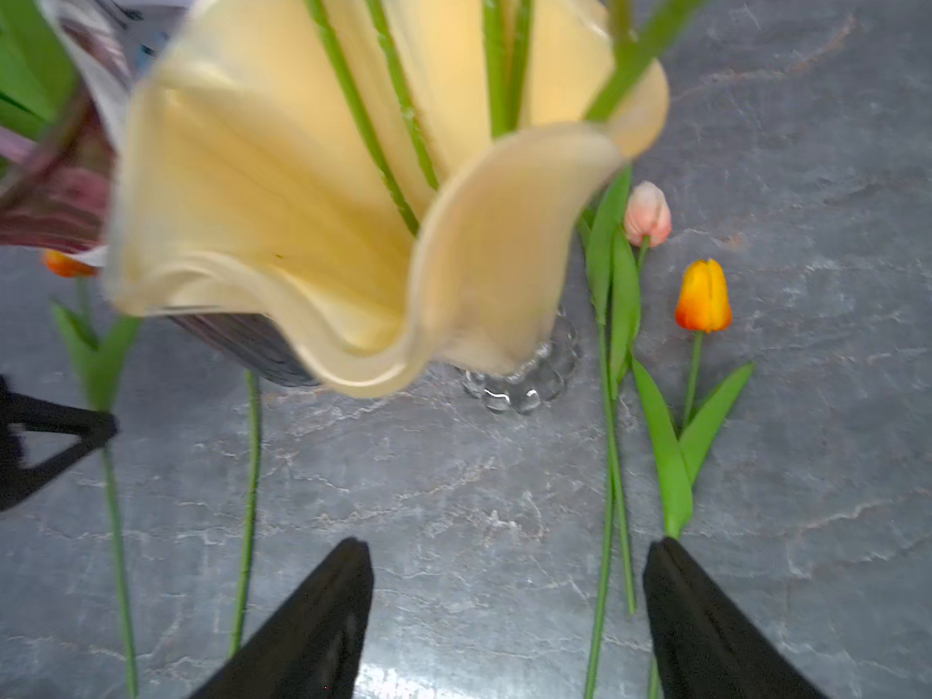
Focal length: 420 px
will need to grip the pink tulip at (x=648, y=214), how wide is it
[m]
0.032 meters

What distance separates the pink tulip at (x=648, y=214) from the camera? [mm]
292 millimeters

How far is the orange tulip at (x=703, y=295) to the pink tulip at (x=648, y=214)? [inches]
2.6 inches

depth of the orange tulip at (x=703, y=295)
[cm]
26.4 centimeters

